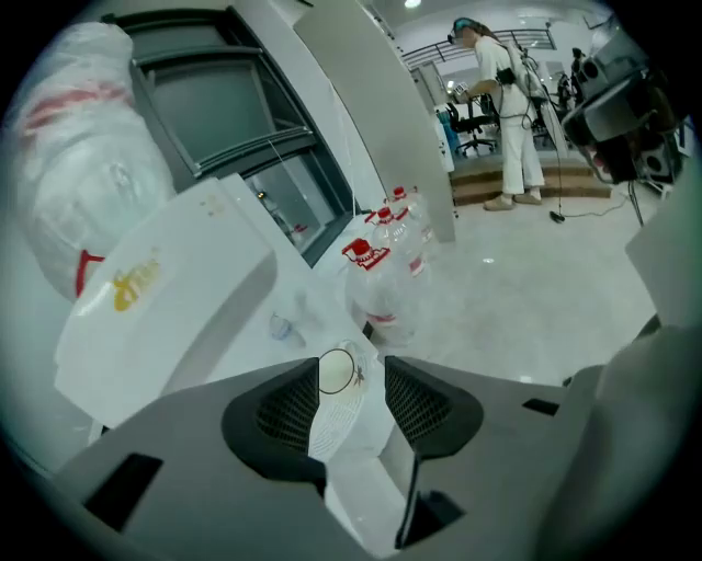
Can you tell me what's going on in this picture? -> A gripper is positioned over a cup at a white water dispenser, with clear plastic jugs on the floor nearby and a person in white standing in the background.
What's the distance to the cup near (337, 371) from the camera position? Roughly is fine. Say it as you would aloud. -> twelve inches
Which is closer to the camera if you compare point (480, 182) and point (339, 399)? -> point (339, 399)
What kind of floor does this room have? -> A shiny, pale floor
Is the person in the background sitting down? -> No, the person is standing.
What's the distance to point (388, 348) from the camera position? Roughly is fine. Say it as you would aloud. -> thirty-two inches
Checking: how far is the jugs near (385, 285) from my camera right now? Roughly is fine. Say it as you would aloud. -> twenty-four inches
